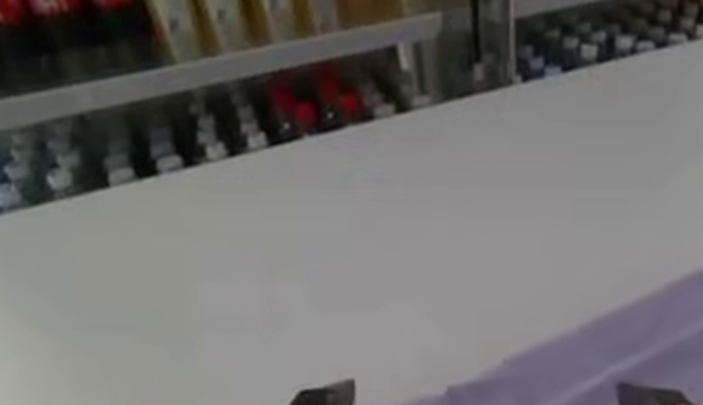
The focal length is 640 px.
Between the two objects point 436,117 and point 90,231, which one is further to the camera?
point 436,117

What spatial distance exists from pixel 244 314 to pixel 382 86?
3.015 ft

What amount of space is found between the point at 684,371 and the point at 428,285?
0.467 ft

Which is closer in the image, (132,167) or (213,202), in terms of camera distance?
(213,202)

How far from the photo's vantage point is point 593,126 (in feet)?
1.610

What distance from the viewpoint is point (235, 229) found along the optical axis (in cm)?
44.0

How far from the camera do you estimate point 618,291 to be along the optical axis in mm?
327

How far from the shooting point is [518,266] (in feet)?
1.176

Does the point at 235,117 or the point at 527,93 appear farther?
the point at 235,117

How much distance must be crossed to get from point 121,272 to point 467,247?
0.705ft

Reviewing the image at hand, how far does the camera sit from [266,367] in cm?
32.5

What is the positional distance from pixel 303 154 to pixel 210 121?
26.85 inches

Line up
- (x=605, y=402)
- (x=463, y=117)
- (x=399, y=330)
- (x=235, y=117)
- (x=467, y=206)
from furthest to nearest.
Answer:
(x=235, y=117) → (x=463, y=117) → (x=467, y=206) → (x=399, y=330) → (x=605, y=402)

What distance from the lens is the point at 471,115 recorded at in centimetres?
53.7

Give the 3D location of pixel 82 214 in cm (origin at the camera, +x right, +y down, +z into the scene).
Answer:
(-18.8, 0.9, 48.7)

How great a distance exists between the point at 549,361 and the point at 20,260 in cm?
34.4

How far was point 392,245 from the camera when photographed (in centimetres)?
39.7

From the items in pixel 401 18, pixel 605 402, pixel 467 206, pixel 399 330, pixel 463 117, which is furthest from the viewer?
pixel 401 18

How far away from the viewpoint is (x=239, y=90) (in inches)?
46.79

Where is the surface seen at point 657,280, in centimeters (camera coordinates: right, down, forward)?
(16.8, 4.2, 32.9)

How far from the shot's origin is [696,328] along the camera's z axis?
29.1cm

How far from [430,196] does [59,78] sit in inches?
28.45

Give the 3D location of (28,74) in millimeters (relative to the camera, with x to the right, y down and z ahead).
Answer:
(-439, -174, 967)
